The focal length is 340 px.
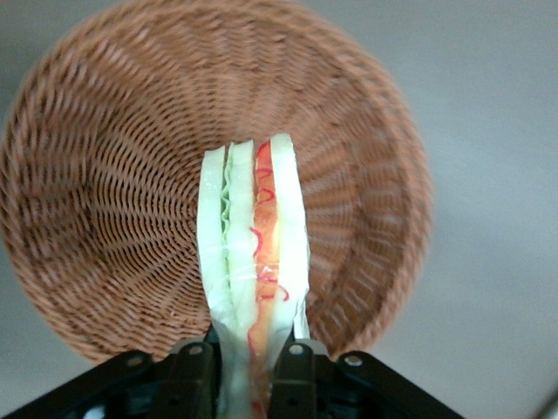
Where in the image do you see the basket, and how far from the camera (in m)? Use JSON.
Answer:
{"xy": [105, 218], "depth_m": 0.268}

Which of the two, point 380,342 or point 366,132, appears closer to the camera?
point 366,132

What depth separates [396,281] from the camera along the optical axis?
24.1 cm

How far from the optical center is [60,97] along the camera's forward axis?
0.706 ft

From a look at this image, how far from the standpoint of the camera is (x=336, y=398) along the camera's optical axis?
105 mm

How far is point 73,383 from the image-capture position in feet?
0.320

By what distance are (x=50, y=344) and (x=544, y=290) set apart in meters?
0.456

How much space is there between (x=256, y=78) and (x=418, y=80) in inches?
4.87

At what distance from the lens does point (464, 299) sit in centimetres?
30.8

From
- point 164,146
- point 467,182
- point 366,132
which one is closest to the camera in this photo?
point 366,132

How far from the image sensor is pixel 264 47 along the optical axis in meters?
0.219

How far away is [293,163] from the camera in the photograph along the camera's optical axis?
142 mm

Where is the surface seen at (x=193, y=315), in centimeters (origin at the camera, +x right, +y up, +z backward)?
(-7.5, -8.7, -29.0)

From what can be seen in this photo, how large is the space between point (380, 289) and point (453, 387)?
0.564ft

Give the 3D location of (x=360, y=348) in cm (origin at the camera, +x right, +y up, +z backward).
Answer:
(5.9, -10.0, -25.1)

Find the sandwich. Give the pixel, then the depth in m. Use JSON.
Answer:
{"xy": [252, 261], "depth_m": 0.127}

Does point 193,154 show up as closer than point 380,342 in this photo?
Yes

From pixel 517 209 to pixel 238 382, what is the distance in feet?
0.923

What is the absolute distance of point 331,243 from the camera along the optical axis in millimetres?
276
